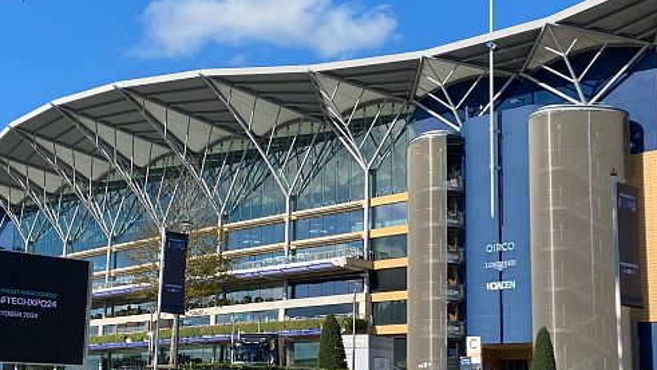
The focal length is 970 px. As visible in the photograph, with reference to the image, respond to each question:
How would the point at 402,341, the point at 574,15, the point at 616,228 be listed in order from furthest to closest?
the point at 402,341 > the point at 574,15 > the point at 616,228

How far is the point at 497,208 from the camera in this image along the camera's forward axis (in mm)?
69264

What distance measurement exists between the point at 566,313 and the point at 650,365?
6391 mm

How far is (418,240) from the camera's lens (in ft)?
236

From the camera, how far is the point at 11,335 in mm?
41235

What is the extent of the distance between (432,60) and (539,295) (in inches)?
742

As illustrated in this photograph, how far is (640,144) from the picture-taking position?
6651 centimetres

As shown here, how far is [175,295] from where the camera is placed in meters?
36.5

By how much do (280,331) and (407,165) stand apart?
17.1 meters

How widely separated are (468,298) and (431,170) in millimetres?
9937

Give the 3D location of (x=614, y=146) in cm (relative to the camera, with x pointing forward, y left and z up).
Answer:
(6461, -1917, 254)

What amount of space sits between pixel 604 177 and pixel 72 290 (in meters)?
36.4

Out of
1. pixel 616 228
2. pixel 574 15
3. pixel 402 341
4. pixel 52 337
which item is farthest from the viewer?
pixel 402 341

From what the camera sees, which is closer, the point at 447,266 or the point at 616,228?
the point at 616,228

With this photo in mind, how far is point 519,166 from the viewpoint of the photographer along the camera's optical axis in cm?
6831

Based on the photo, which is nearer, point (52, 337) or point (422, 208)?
point (52, 337)

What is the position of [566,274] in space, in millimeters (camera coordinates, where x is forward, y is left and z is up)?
(62932, -15573, -5822)

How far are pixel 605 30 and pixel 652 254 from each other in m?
15.2

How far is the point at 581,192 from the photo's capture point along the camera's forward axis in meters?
64.3

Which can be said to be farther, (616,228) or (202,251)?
(202,251)

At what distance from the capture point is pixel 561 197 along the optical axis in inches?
2533

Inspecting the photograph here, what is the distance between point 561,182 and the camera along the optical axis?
64617mm

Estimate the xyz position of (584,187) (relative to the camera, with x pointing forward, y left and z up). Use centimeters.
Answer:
(6433, -1705, -14)
